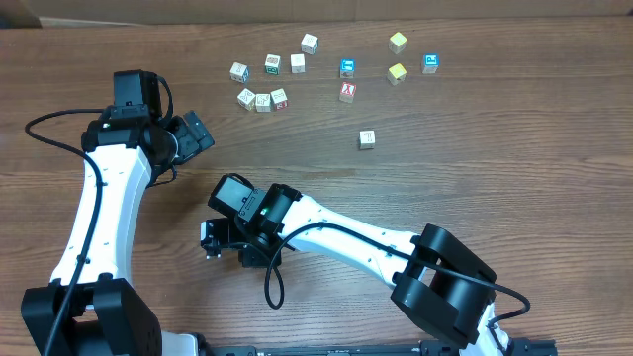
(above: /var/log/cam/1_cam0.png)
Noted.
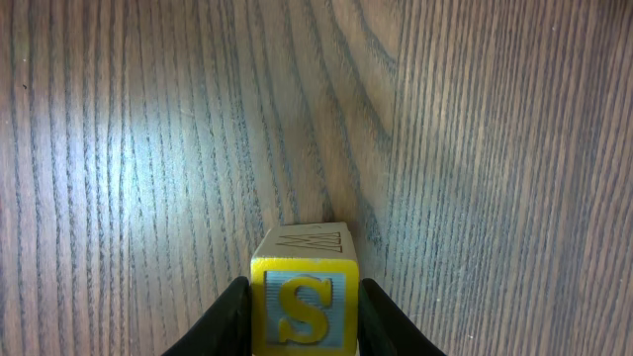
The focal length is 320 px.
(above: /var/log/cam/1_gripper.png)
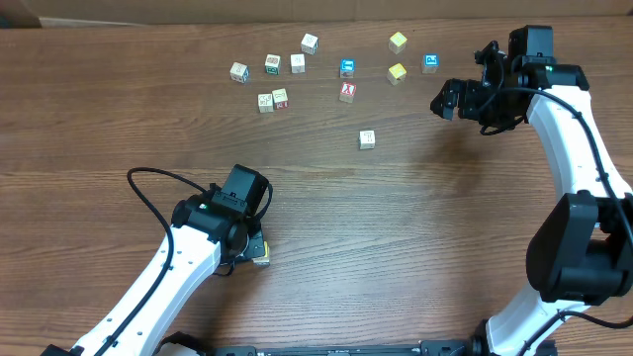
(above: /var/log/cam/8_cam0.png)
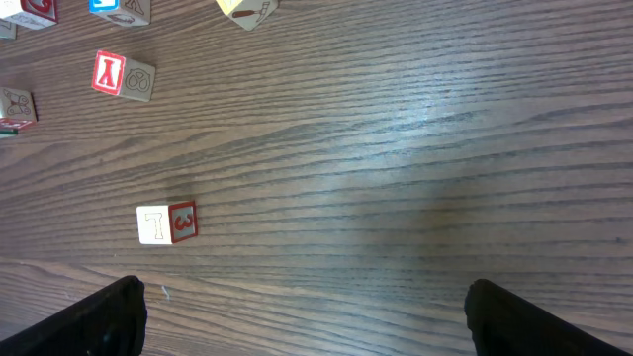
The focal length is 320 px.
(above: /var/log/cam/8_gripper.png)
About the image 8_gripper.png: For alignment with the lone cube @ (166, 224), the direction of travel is left.
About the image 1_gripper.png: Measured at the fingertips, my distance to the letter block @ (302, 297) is 1.2 cm.
